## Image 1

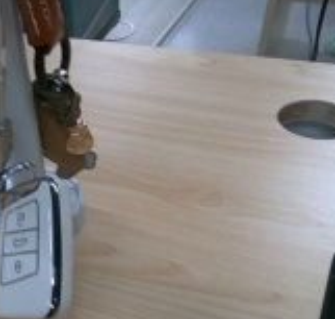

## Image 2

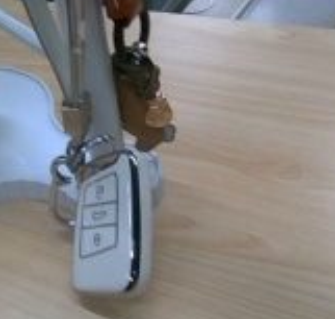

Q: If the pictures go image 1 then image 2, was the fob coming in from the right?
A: no
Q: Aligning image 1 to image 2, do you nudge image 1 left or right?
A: right
